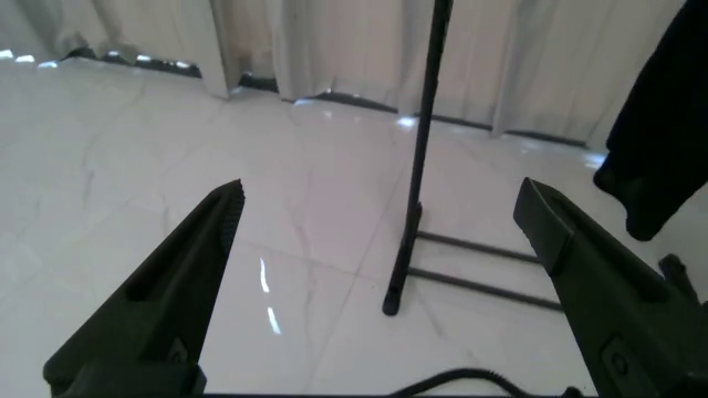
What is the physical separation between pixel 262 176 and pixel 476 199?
75.4cm

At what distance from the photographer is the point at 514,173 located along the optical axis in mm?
1344

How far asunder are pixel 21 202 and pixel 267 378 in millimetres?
1046

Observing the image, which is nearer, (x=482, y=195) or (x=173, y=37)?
(x=482, y=195)

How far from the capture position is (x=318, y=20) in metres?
1.509

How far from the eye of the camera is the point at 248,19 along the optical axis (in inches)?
62.90

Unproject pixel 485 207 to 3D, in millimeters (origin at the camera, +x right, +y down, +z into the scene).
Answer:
(438, 21, 1201)

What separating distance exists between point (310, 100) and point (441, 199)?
0.869m

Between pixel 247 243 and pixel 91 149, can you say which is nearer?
pixel 247 243

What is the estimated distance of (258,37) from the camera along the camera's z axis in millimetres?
1643

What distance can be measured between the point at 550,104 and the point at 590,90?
0.454 ft

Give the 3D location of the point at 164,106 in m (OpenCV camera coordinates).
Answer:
(-0.885, -0.442, 1.665)

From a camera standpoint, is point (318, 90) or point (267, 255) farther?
point (318, 90)

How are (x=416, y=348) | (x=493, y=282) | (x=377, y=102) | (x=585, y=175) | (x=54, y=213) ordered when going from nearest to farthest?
(x=416, y=348) < (x=493, y=282) < (x=54, y=213) < (x=585, y=175) < (x=377, y=102)

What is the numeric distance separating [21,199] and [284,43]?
109.6 cm

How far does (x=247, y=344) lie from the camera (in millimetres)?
825

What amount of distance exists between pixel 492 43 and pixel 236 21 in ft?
3.652

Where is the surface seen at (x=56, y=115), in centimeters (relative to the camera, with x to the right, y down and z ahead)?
(-133.5, -38.6, 159.1)

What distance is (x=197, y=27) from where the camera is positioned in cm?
152.6

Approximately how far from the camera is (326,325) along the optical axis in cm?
86.8

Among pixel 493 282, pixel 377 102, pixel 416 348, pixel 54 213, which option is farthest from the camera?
pixel 377 102

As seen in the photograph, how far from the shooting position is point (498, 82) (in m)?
1.435

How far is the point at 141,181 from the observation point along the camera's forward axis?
1261 millimetres
